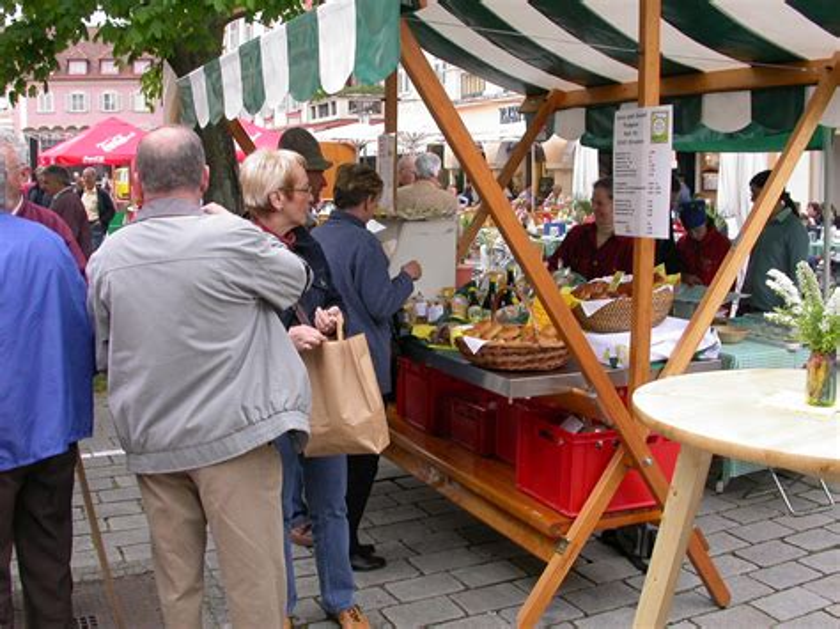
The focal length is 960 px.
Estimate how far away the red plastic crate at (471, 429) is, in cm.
465.2
